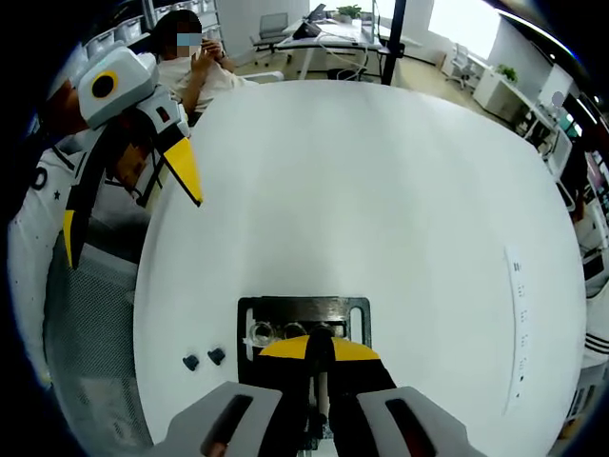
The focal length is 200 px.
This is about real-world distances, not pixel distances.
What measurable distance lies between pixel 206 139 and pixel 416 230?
39.0cm

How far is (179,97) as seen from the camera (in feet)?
1.726

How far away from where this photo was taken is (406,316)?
0.647 feet

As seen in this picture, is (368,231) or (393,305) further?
(368,231)

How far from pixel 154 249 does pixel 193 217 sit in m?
0.082

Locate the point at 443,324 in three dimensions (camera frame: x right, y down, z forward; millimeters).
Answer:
(155, 99, 191)

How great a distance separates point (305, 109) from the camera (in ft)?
1.094

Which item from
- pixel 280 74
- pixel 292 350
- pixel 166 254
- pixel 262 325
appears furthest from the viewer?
pixel 280 74

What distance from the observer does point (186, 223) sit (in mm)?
244

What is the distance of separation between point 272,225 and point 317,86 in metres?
0.383

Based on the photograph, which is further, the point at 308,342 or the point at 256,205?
the point at 256,205

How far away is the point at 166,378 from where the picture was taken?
0.537 ft

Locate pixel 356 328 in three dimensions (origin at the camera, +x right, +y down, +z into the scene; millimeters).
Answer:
(44, 90, 192)

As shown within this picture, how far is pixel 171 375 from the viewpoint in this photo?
0.166 metres

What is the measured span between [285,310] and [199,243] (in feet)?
0.509

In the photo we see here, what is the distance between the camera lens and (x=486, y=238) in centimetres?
23.0

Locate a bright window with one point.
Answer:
(461,25)

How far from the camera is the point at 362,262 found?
0.727 feet
